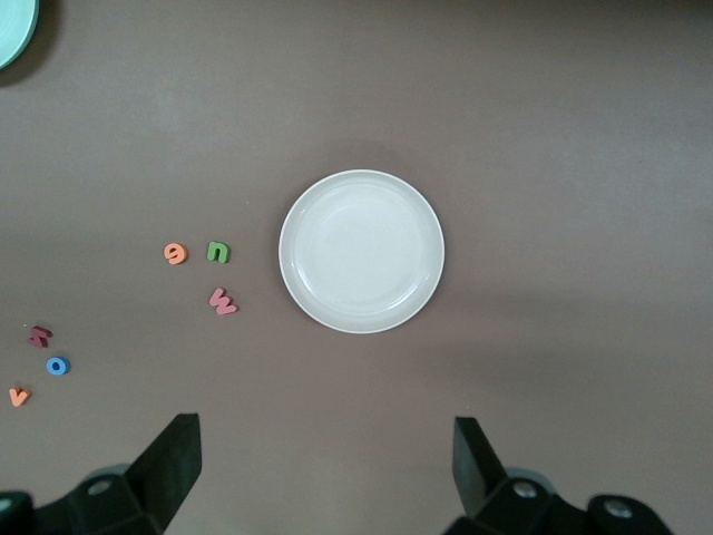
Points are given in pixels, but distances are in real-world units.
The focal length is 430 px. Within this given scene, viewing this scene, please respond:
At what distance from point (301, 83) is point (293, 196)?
0.133 m

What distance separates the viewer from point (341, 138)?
0.516 meters

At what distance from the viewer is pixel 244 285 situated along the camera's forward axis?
550 mm

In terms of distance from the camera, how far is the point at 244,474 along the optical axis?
1.965 ft

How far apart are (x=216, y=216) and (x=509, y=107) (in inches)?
14.86

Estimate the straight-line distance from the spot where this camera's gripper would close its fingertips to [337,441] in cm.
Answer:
45.9

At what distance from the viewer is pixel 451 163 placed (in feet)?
1.704

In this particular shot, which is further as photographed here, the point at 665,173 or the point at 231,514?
the point at 231,514

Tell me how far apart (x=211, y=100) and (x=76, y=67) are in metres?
0.163

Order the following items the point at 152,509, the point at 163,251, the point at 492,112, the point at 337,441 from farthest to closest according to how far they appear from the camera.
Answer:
the point at 337,441 > the point at 163,251 > the point at 492,112 > the point at 152,509

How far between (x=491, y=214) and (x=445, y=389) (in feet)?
0.774

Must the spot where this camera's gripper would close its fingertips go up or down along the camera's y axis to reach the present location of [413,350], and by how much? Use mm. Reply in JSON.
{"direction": "down", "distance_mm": 46}

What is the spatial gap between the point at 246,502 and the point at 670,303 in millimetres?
630

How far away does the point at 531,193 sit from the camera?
52.4 cm

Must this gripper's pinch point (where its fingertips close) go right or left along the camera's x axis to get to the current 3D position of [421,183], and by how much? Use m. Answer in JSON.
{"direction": "right", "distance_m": 0.087}

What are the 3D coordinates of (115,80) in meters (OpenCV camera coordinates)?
(-0.289, -0.223, 0.506)

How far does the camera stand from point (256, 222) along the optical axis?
0.535m

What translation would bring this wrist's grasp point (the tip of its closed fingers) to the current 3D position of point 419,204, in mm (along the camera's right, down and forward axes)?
(82, -136, 347)

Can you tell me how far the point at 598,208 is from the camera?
1.728 ft

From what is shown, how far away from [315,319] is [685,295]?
0.471m

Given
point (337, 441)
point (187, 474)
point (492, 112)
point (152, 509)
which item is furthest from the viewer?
point (337, 441)

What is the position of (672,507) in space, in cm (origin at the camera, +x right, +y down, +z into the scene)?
(43.7, 33.3, 59.8)

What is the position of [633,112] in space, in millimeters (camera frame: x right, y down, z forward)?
(325, -186, 506)

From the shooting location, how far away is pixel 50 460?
59.9 cm

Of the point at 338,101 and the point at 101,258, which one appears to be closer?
the point at 338,101

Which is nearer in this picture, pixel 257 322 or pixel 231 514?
pixel 257 322

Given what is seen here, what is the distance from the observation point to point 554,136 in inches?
20.15
